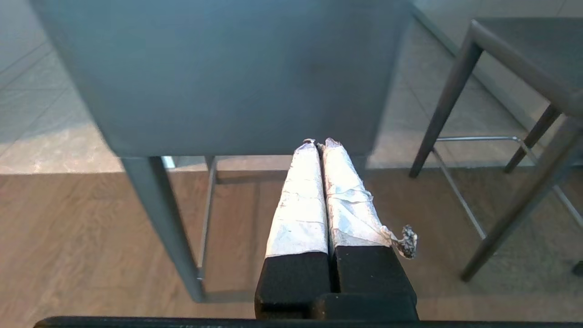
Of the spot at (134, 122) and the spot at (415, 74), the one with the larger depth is the spot at (415, 74).
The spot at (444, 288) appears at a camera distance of 823 millimetres.
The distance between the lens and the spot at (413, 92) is 1521 millimetres.
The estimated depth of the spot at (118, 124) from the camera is 368 millimetres.
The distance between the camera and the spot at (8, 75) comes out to 1465 millimetres.
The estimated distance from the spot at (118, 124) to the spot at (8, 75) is 1695 millimetres.
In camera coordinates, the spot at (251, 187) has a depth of 1056 millimetres.
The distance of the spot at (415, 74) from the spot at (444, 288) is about 1228 millimetres.
